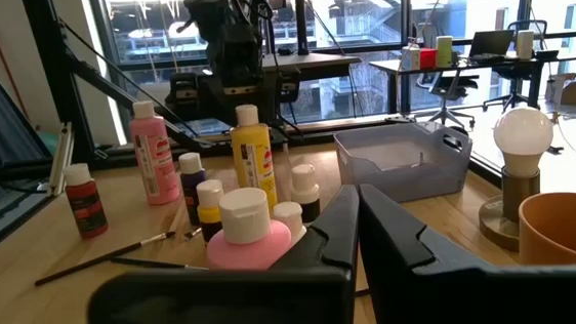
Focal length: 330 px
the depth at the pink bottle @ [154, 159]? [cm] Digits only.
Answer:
51.7
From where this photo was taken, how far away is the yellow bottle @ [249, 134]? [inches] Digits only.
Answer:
15.5
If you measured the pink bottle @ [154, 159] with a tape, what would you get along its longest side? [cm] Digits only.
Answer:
16.4
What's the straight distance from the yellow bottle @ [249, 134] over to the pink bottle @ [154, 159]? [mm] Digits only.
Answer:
221
